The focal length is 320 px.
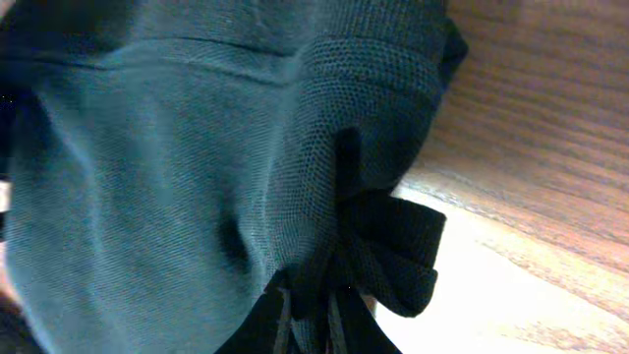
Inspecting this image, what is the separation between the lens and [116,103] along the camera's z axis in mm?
113

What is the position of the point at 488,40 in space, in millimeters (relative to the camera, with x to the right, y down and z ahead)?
(54, -41, 96)

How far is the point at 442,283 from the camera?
0.125 meters

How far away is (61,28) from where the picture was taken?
4.63 inches

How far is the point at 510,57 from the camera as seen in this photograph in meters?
0.096

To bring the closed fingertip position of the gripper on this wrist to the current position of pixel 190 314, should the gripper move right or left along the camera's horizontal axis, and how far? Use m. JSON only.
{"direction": "left", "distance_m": 0.046}

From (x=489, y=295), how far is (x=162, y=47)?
0.148m

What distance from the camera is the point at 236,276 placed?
115mm

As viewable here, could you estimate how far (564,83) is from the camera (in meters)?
0.093

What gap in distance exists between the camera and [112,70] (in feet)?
0.366

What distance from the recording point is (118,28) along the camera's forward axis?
11.4cm

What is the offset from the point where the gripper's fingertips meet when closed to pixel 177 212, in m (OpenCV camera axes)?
(-0.046, -0.022, 0.016)

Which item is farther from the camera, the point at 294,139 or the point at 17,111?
the point at 17,111

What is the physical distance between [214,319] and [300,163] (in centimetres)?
7.7

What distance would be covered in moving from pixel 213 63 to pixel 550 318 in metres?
0.149

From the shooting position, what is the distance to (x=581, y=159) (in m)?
0.097

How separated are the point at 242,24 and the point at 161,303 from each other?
10.4cm

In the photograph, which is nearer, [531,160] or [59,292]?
[531,160]

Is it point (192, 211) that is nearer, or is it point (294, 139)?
point (294, 139)

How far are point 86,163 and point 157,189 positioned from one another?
0.091ft

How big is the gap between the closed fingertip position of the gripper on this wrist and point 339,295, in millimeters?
23

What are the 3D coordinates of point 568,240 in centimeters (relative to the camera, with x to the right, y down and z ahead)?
(8.5, 2.2, 10.5)

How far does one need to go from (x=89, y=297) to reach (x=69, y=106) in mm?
72

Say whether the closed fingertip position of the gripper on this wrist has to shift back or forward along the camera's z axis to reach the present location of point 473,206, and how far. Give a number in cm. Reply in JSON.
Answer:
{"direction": "forward", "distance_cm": 1.8}

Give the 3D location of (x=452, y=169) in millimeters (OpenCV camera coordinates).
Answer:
(49, -2, 111)
